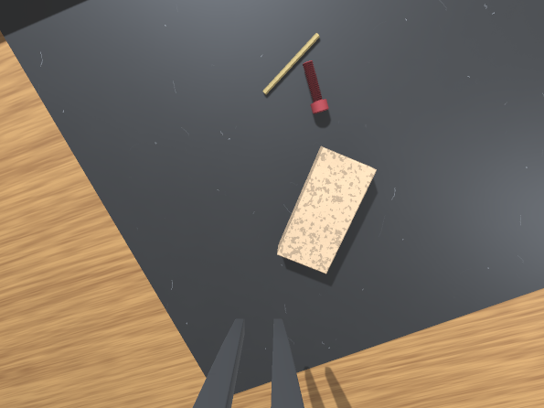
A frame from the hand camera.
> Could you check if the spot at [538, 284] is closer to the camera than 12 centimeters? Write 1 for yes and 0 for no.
0
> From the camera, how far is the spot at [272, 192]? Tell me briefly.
About 24.9 centimeters.
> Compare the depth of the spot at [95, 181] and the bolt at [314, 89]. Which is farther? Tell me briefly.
I think the spot at [95, 181].
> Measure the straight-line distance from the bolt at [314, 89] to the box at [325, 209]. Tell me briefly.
Straight line: 8.9 centimeters.
